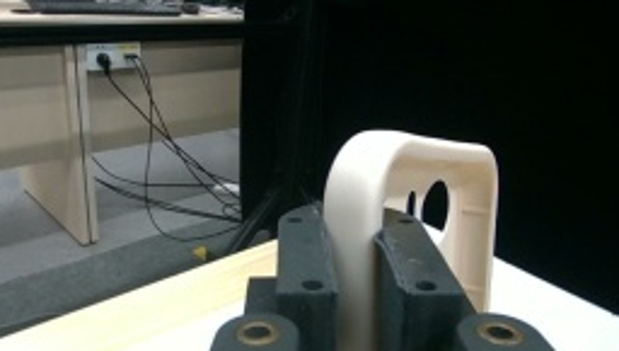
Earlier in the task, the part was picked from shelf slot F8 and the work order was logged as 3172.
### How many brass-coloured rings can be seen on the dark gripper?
Two rings.

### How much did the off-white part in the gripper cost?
The photo can't show what the part cost.

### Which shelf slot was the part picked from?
The part was picked from shelf slot F8.

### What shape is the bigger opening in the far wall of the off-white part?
The opening looks oval.

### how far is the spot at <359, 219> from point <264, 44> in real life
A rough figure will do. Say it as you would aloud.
One hundred forty centimetres

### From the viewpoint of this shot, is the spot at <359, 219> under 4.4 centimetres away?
No

